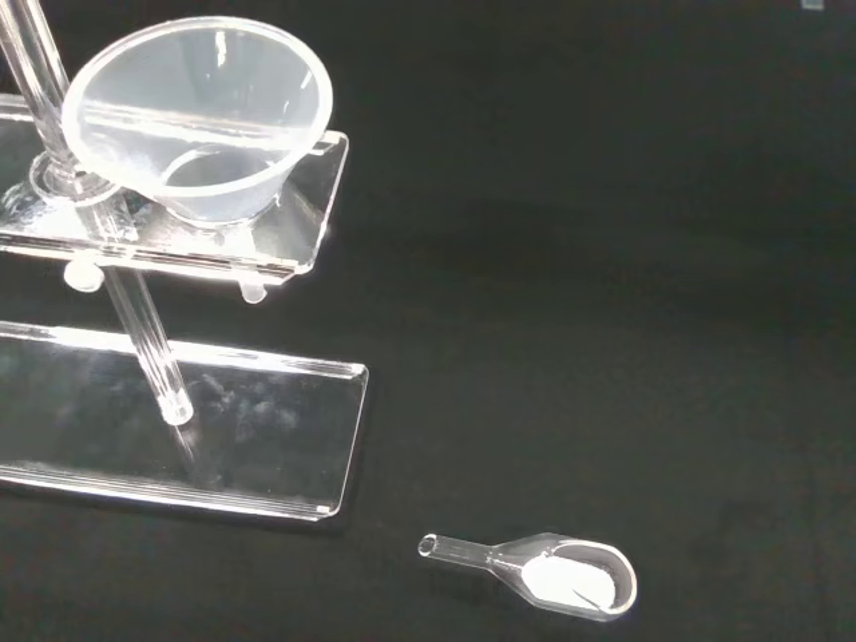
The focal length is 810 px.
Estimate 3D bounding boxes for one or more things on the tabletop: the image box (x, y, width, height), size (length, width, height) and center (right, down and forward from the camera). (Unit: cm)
clear glass scoop: [419, 534, 218, 88]; [10.4, 3.1, 1.6]; [4.8, 12.2, 40.3] cm

